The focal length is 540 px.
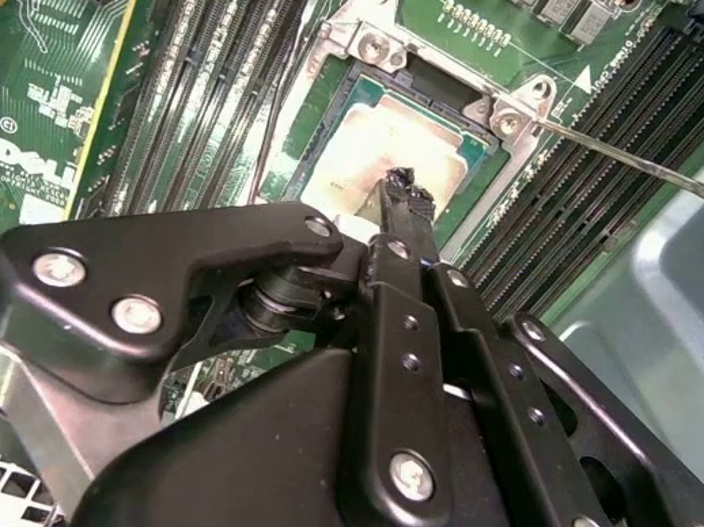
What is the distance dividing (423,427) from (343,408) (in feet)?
0.04

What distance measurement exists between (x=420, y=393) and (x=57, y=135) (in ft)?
0.48

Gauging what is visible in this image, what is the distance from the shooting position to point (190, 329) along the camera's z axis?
0.10 meters

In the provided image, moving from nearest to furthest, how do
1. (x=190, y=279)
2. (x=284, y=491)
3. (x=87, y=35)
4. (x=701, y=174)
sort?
(x=284, y=491) → (x=190, y=279) → (x=87, y=35) → (x=701, y=174)

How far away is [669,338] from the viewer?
0.536 ft

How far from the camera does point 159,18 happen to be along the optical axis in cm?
13.8

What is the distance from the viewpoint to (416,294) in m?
0.11

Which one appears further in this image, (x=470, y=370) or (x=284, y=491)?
(x=470, y=370)

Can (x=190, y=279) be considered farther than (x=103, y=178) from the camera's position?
No

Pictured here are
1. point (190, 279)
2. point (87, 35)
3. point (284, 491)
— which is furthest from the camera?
point (87, 35)

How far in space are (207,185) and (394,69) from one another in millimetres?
70

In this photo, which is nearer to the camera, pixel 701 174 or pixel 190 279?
pixel 190 279

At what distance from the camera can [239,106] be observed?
0.525 feet

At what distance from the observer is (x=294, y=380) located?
0.254 ft

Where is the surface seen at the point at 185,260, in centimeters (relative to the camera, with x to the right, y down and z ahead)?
(-2.6, -0.1, 8.3)

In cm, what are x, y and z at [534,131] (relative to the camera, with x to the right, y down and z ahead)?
(5.6, -4.1, 16.4)

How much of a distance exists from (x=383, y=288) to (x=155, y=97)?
4.00 inches

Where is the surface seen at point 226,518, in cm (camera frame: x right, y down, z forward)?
(-1.3, 2.6, 5.6)

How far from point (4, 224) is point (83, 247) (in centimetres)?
13.8

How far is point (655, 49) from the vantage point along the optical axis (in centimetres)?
14.8

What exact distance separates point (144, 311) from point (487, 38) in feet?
0.41

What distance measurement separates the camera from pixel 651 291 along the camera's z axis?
0.18 meters

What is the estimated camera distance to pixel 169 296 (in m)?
0.07
